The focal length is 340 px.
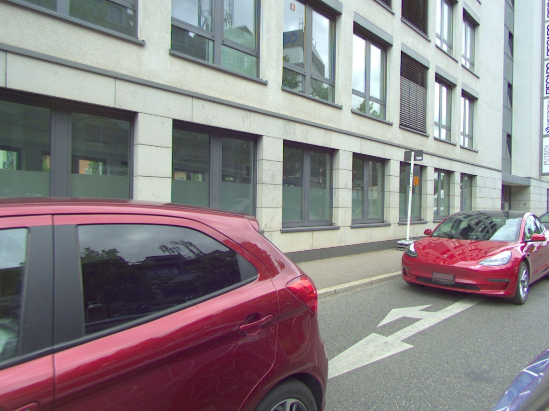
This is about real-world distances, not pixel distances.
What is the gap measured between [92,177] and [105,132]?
3.32 m

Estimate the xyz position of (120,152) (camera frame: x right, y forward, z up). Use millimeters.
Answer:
(-2523, 5488, 844)

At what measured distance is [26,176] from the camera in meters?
4.61

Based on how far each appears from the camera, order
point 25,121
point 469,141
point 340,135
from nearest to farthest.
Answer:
1. point 25,121
2. point 340,135
3. point 469,141

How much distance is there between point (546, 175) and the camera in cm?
2660

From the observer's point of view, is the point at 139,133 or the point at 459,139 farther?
the point at 459,139

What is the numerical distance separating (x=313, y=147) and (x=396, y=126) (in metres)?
3.91

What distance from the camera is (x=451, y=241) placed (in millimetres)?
6227

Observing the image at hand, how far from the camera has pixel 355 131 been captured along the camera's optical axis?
9518 mm

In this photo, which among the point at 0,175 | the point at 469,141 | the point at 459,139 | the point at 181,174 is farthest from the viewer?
the point at 469,141

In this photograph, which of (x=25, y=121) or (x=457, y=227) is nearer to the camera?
(x=25, y=121)

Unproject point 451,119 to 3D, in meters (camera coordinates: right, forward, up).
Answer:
(7.53, 14.82, 3.56)

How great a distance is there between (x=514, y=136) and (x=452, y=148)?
1421cm

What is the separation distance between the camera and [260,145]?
7.36 metres

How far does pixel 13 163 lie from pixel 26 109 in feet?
6.74

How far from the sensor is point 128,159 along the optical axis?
5.53 meters

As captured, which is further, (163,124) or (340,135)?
(340,135)

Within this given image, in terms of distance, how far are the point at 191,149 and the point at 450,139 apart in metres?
10.4

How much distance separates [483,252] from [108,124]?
24.2ft

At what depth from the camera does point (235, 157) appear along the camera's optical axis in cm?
1127

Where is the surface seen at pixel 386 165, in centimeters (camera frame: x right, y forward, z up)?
(359, 1107, 125)

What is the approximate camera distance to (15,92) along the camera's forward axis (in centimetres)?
445

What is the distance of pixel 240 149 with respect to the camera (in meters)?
10.7
